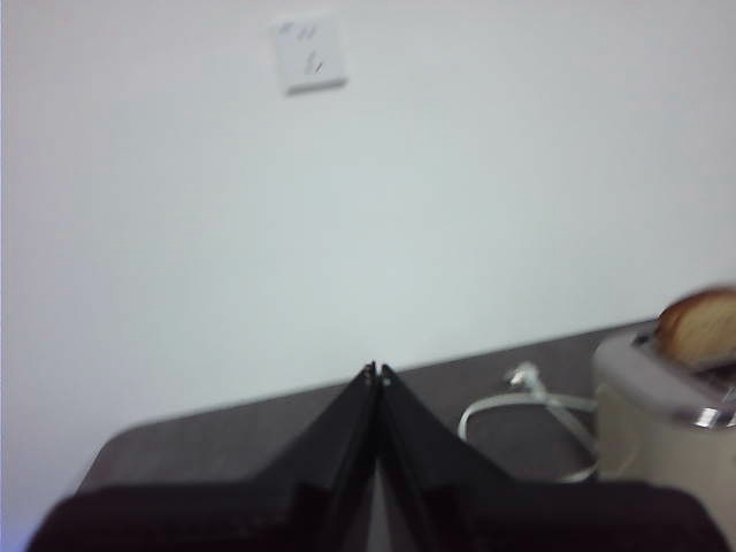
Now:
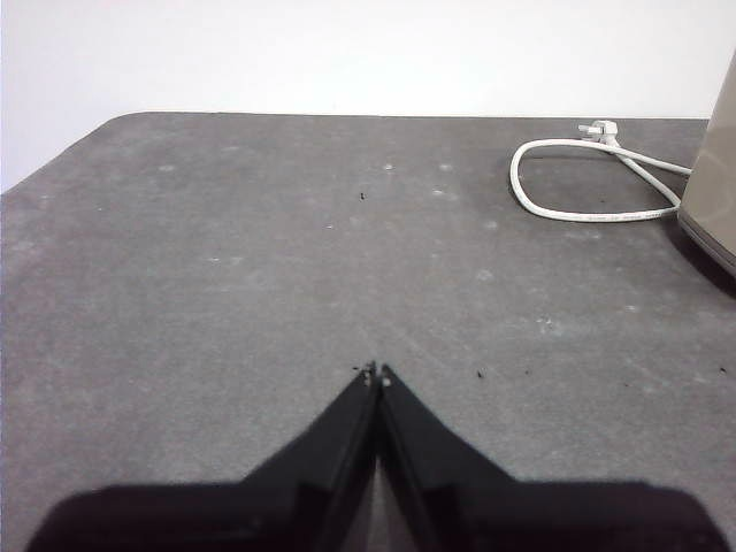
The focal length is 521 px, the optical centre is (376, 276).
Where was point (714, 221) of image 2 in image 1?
hidden
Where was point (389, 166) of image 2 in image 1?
hidden
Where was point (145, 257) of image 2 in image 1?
out of view
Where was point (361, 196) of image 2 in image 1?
hidden
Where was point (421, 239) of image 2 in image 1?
out of view
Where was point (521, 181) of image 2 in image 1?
hidden
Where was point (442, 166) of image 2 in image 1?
hidden
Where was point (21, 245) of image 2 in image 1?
out of view
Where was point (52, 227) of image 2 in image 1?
out of view
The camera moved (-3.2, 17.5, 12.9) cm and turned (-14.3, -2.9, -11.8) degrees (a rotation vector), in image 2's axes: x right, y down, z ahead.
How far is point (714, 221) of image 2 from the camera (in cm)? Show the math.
In image 1: hidden, so can't triangulate
Depth by eye ≈ 38.6 cm
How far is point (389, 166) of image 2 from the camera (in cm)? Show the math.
In image 1: hidden, so can't triangulate
Depth by eye ≈ 57.6 cm
